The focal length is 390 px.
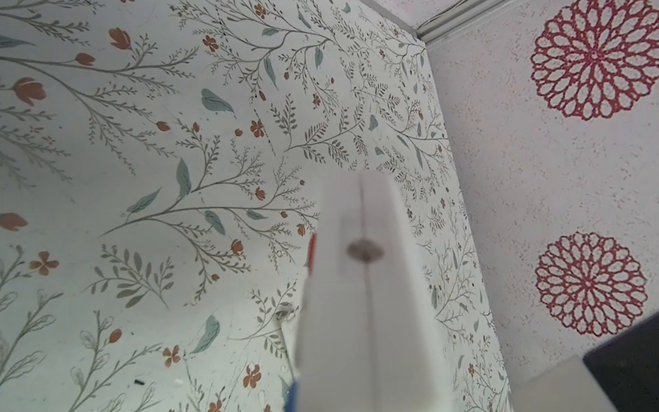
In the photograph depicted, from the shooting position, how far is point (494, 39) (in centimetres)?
75.1

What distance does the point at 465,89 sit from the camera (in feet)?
2.608

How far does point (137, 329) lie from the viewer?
0.263 m

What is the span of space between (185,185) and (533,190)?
64.8 cm

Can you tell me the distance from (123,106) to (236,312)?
0.541ft

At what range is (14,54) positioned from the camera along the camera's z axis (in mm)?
243

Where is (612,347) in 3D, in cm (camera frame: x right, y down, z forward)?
(6.5, 3.0, 8.6)

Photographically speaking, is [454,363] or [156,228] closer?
[156,228]

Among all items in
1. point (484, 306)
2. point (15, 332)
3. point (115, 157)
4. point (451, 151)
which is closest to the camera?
point (15, 332)

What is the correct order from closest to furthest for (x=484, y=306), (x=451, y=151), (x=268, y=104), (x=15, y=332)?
1. (x=15, y=332)
2. (x=268, y=104)
3. (x=484, y=306)
4. (x=451, y=151)

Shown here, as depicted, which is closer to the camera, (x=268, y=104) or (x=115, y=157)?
(x=115, y=157)

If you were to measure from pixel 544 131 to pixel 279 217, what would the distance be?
0.578 meters

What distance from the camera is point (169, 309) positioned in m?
0.280

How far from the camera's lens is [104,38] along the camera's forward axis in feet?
0.936

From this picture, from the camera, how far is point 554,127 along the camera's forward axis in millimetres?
692

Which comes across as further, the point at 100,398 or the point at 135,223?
the point at 135,223

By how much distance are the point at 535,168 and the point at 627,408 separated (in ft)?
2.397

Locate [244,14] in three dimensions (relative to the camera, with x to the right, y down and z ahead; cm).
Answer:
(-8.6, -18.4, 39.8)

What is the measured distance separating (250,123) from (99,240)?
0.536 feet

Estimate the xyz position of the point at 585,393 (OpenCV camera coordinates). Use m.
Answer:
(0.056, 0.038, 0.083)

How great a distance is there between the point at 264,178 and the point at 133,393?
7.24 inches

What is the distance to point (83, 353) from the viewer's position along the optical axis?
23.9cm

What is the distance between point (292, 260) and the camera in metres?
0.375
